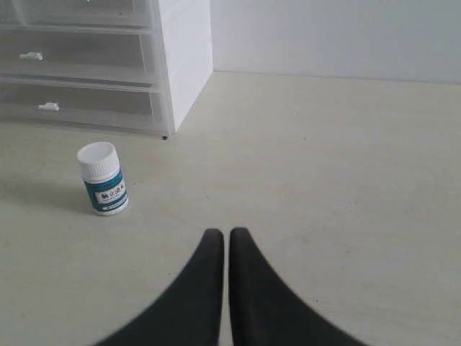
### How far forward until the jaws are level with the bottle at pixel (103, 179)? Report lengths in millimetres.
217 millimetres

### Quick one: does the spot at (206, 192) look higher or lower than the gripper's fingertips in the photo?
higher

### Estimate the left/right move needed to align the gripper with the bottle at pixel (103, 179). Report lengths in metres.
left by 0.120 metres

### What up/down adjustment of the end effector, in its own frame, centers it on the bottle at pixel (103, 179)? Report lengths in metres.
down by 0.070 metres

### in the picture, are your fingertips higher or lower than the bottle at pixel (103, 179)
lower

